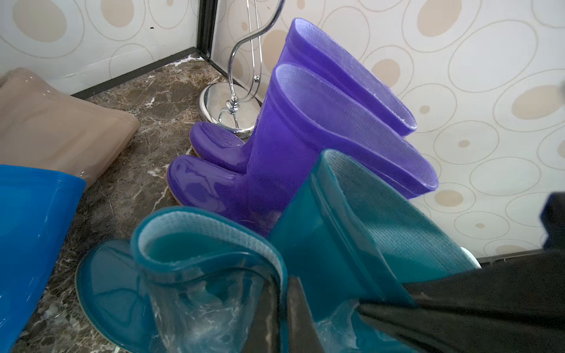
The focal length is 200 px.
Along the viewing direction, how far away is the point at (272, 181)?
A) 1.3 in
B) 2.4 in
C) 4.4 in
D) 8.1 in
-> D) 8.1 in
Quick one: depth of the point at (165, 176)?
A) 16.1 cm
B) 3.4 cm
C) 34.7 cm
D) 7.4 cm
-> C) 34.7 cm
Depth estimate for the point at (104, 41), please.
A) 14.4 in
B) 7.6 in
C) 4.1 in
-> A) 14.4 in
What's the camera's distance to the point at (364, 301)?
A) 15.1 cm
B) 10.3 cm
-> B) 10.3 cm
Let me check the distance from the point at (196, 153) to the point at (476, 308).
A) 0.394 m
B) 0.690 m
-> A) 0.394 m
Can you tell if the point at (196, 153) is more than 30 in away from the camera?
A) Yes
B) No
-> B) No
